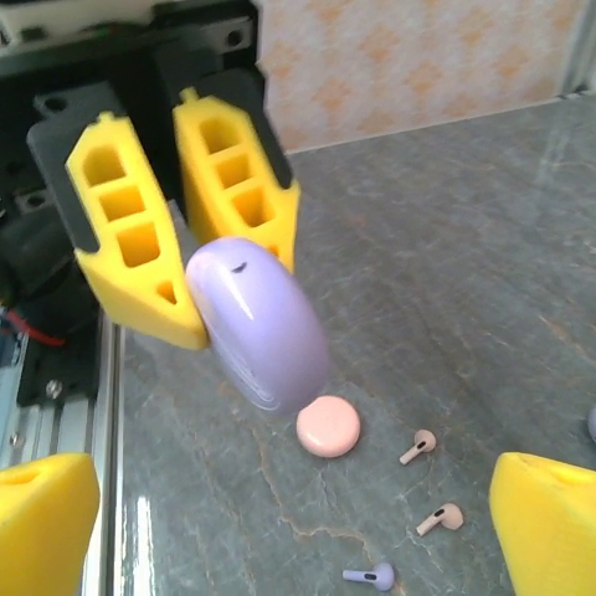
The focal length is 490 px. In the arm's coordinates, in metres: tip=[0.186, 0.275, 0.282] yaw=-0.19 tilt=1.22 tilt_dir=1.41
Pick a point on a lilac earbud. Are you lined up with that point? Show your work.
Lilac earbud: pixel (371, 575)
Spot straight below the gripper: below the image
Offset right in the image: about 0.030 m
Offset up in the image: about 0.046 m
Image right, in the arm's axes = (cos(yaw), sin(yaw)) = (cos(-0.19), sin(-0.19)) = (0.982, -0.189)
Image up, in the arm's axes = (-sin(yaw), cos(yaw)) = (0.189, 0.982)
Move = offset right * image right + offset up * image up = 0.030 * (0.982, -0.189) + 0.046 * (0.189, 0.982) = (0.038, 0.040) m
New position = tip + move = (0.186, 0.275) + (0.038, 0.040) = (0.224, 0.315) m
Length of the move = sqrt(0.038^2 + 0.040^2) = 0.055 m
Lined up (within 0.02 m)? 0.055 >= 0.02, so no
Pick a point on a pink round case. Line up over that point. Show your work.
Pink round case: pixel (328, 426)
Spot straight below the gripper: below the image
Offset right in the image: about 0.006 m
Offset up in the image: about 0.147 m
Image right, in the arm's axes = (cos(yaw), sin(yaw)) = (cos(-0.19), sin(-0.19)) = (0.982, -0.189)
Image up, in the arm's axes = (-sin(yaw), cos(yaw)) = (0.189, 0.982)
Move = offset right * image right + offset up * image up = 0.006 * (0.982, -0.189) + 0.147 * (0.189, 0.982) = (0.034, 0.143) m
New position = tip + move = (0.186, 0.275) + (0.034, 0.143) = (0.220, 0.418) m
Length of the move = sqrt(0.034^2 + 0.143^2) = 0.147 m
Lined up already (within 0.02 m)? 0.147 >= 0.02, so no
